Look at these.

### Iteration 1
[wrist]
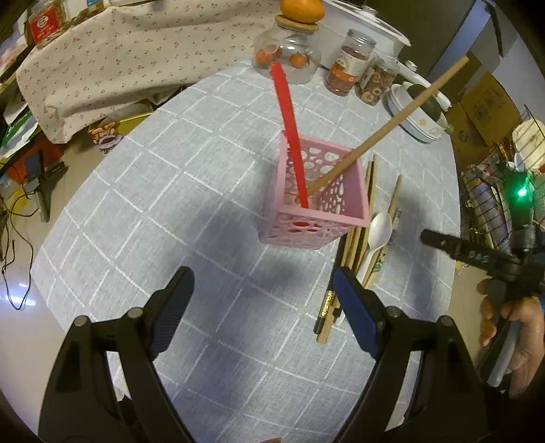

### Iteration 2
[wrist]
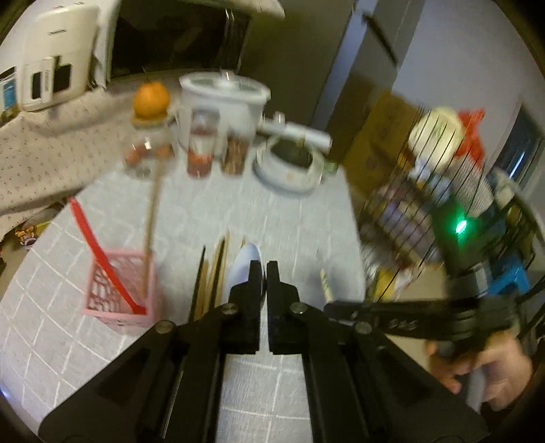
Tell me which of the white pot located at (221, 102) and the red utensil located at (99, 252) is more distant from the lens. white pot
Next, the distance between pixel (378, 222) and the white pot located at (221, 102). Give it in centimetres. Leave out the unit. 54.0
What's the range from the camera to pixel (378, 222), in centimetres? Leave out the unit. 57.1
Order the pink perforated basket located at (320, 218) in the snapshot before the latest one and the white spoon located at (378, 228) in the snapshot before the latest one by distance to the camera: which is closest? pink perforated basket
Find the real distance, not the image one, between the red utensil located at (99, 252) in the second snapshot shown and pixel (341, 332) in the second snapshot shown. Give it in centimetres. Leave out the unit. 22.1
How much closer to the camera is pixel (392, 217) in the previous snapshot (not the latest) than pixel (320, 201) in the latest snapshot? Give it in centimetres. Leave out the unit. 23.0
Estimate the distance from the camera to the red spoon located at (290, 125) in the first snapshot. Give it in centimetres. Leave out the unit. 15.5
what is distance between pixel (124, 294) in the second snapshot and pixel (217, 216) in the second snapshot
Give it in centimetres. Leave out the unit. 22.8
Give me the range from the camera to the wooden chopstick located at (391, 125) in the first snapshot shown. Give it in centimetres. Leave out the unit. 12.8
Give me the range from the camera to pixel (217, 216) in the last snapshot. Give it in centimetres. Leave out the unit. 38.3
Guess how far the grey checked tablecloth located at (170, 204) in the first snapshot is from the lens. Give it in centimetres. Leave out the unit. 22.6
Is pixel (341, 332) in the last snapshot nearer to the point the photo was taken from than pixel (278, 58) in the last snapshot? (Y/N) Y
